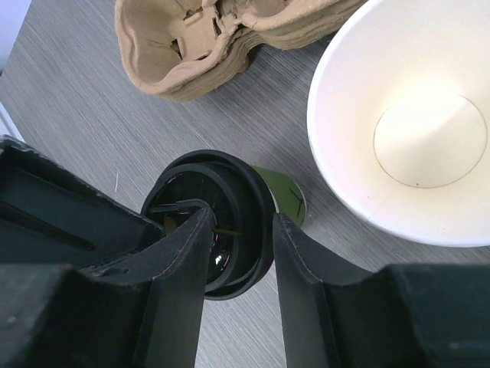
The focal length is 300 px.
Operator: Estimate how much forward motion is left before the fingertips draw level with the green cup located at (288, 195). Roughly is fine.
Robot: approx. 5 centimeters
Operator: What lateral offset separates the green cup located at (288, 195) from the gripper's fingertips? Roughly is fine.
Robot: right by 3 centimeters
